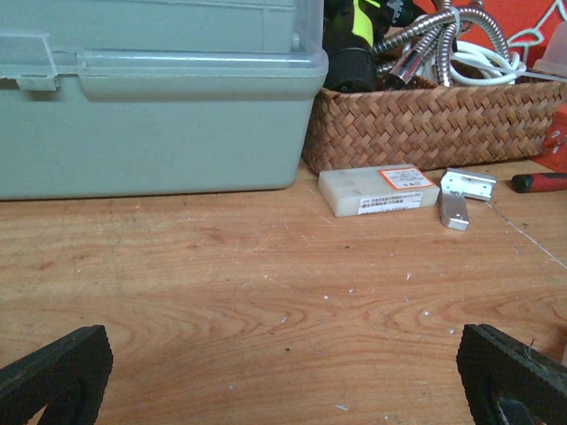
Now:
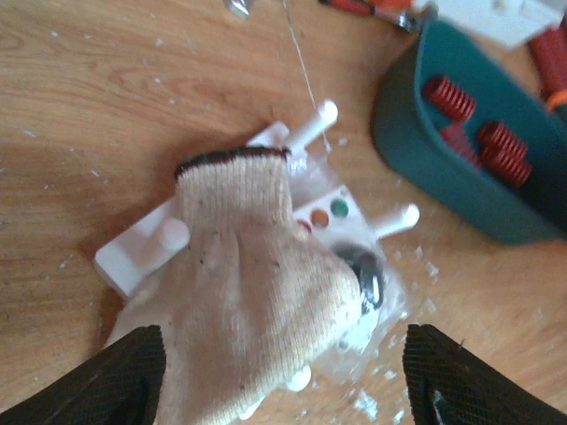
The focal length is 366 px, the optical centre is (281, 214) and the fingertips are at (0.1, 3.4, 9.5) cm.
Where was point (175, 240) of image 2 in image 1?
out of view
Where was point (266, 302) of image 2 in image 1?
out of view
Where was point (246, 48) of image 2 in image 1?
[484, 255]
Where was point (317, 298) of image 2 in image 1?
out of view
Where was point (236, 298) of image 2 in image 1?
out of view
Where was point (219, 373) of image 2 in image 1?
out of view
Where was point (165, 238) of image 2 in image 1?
out of view
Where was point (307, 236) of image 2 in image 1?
out of view
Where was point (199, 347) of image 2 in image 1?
out of view
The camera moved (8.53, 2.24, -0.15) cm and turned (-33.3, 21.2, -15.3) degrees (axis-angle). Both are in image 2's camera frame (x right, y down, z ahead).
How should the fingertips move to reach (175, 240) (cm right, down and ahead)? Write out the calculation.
Same point in image 1: out of view, so can't triangulate
Depth ≈ 14.6 cm
Right of the camera = (x - centre x) · depth / focal length = (175 - 281) · 14.6 / 366 = -4.2 cm
Down from the camera = (y - centre y) · depth / focal length = (240 - 214) · 14.6 / 366 = 1.0 cm
From the fingertips = (right, down, depth) - fingertips = (-4.2, 1.0, 14.6) - (0.1, 3.4, 9.5) = (-4.3, -2.4, 5.1) cm
Between the fingers? no
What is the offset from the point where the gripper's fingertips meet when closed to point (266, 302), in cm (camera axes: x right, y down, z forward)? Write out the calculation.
Same point in image 1: out of view, so can't triangulate
Depth ≈ 15.4 cm
Right of the camera = (x - centre x) · depth / focal length = (266 - 281) · 15.4 / 366 = -0.6 cm
Down from the camera = (y - centre y) · depth / focal length = (302 - 214) · 15.4 / 366 = 3.7 cm
From the fingertips = (right, down, depth) - fingertips = (-0.6, 3.7, 15.4) - (0.1, 3.4, 9.5) = (-0.7, 0.3, 5.9) cm
Between the fingers? no
